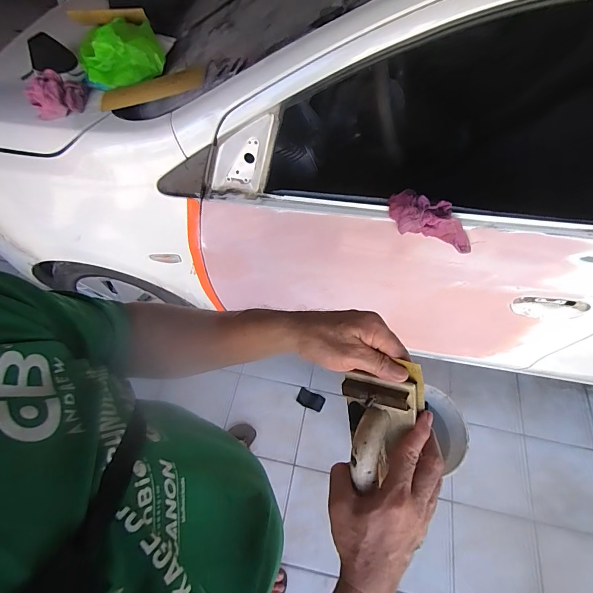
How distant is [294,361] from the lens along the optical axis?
5.322ft

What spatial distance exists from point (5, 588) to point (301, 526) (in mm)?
1290

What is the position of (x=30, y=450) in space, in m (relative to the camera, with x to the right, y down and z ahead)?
(-0.150, 0.087, 0.208)

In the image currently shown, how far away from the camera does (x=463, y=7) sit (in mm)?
542

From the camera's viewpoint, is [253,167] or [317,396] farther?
[317,396]

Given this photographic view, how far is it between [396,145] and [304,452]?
3.783 ft

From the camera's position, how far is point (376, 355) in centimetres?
37.3

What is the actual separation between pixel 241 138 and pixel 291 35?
0.211 m

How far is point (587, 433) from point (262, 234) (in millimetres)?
1612

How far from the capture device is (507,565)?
1273 mm

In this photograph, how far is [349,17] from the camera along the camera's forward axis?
1.940 feet

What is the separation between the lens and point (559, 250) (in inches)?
30.54

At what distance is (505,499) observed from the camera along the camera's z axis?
4.558 ft

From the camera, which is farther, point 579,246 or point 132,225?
point 132,225

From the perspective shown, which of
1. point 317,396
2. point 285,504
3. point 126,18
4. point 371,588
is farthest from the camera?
point 317,396

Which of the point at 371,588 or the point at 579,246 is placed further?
the point at 579,246

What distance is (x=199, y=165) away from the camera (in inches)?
31.71

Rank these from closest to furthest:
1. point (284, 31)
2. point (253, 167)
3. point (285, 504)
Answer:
point (284, 31) → point (253, 167) → point (285, 504)

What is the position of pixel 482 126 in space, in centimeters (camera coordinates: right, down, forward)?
(73.4, -67.2, 139.2)

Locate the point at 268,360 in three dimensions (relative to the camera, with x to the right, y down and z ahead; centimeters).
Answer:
(-12.6, 28.4, 162.8)

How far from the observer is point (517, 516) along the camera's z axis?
1.357 m

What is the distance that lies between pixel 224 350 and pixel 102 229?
83.6 centimetres

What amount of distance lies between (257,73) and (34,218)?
0.783 metres
